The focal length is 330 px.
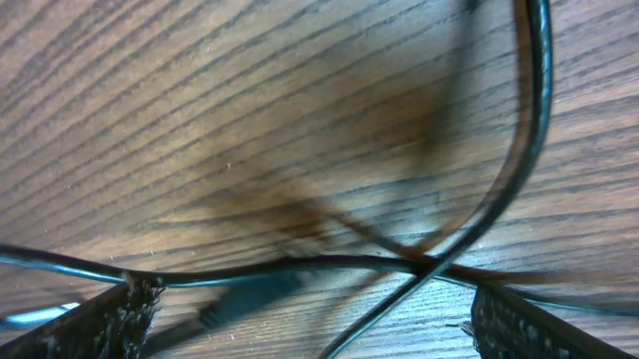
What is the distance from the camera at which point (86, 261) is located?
0.16 m

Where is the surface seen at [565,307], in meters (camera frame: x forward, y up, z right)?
(0.120, -0.049, 0.093)

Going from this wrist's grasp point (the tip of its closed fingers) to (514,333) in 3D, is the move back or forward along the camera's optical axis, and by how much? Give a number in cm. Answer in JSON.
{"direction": "back", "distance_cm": 1.7}

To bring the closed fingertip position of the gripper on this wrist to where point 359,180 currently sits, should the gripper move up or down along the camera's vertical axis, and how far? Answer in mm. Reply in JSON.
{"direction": "up", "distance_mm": 34}

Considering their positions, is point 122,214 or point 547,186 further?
point 122,214

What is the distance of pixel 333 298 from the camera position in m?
0.14

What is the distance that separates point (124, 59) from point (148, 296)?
8.9 cm

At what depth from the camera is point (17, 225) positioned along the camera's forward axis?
16.3cm

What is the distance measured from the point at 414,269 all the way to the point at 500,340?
45mm

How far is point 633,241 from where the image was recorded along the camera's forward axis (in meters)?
0.11

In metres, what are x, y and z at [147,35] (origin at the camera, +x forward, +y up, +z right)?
(0.119, 0.053, -0.063)

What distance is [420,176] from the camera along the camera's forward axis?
11.6cm

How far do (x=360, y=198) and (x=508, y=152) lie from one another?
0.05 meters

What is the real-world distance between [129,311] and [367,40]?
0.10 m

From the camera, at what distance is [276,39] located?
11.1 cm

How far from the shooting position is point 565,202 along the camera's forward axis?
0.357 feet

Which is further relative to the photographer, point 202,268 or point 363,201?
point 202,268

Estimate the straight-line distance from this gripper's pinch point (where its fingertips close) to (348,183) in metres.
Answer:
0.04

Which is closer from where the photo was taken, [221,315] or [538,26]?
[538,26]

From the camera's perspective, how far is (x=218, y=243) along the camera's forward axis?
0.14 metres

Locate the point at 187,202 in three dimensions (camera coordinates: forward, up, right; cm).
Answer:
(13.8, -1.1, -5.5)

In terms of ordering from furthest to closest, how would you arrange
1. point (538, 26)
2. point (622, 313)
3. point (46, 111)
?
1. point (46, 111)
2. point (622, 313)
3. point (538, 26)

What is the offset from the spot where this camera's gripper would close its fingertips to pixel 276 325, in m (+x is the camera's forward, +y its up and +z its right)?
(0.056, -0.034, -0.019)

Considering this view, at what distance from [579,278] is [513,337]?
60mm

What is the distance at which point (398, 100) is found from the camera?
109mm

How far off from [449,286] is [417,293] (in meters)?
0.01

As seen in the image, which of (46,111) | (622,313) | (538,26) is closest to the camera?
(538,26)
